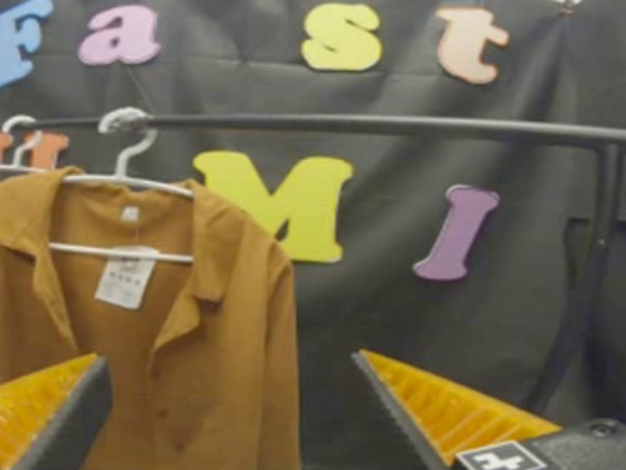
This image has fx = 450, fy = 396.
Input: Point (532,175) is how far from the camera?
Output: approx. 94.5 centimeters
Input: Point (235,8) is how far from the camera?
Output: approx. 91.3 centimeters
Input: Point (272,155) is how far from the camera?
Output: approx. 95.2 centimeters
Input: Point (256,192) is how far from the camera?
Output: approx. 96.2 centimeters
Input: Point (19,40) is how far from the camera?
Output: approx. 88.1 centimeters
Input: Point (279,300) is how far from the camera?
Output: approx. 52.3 centimeters
